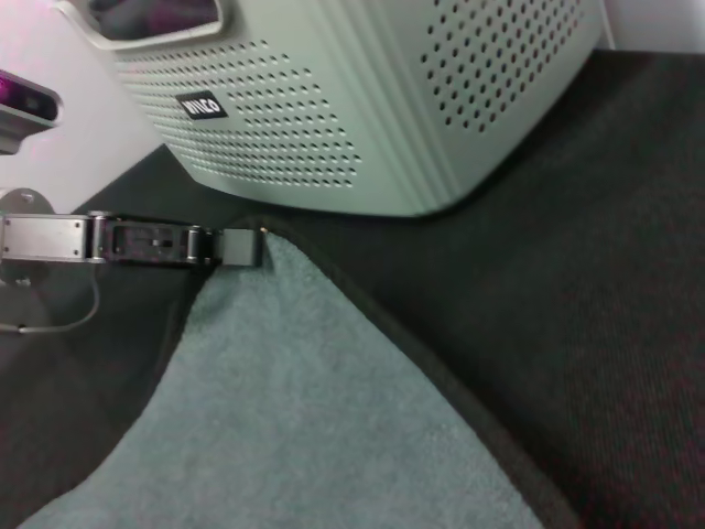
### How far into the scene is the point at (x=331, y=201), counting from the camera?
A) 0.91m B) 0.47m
B) 0.47m

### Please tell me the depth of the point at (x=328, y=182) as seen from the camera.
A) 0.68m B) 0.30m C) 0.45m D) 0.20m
C) 0.45m

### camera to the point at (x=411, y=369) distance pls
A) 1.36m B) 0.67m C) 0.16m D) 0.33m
D) 0.33m

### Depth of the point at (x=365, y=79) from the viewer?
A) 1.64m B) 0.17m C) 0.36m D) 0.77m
C) 0.36m

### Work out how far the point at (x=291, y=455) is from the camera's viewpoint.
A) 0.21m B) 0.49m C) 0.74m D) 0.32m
D) 0.32m

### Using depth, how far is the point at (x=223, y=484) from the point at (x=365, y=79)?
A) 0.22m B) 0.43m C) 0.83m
A) 0.22m

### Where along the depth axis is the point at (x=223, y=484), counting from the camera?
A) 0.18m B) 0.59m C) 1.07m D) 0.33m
D) 0.33m

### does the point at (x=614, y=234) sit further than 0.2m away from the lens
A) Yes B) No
A) Yes

